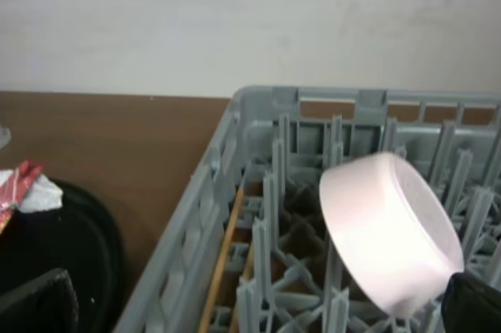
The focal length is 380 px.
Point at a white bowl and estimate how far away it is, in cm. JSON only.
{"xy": [394, 238], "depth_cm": 23.3}
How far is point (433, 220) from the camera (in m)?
0.257
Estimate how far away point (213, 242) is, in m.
0.325
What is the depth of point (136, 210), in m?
0.426
